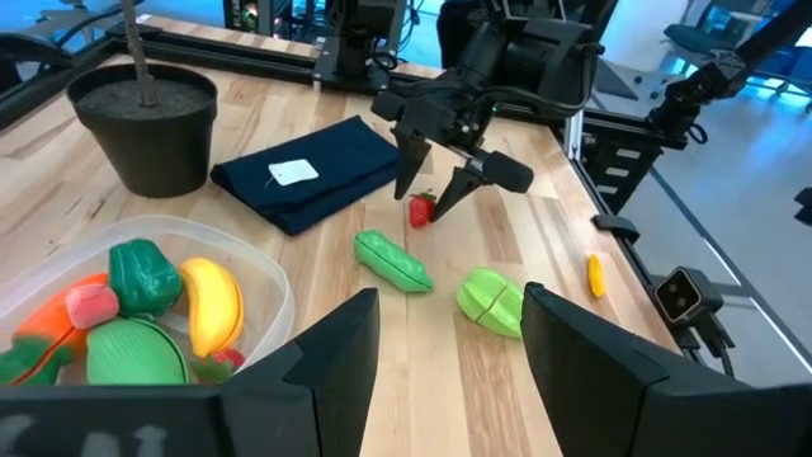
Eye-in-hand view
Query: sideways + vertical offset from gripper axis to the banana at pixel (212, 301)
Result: left by 156 mm, down by 94 mm
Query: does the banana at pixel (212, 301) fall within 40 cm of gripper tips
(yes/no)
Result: yes
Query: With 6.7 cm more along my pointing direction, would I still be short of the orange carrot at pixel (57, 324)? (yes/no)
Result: yes
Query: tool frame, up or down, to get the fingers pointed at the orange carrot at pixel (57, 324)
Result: down
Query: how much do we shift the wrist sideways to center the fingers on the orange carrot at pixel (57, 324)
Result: left by 235 mm
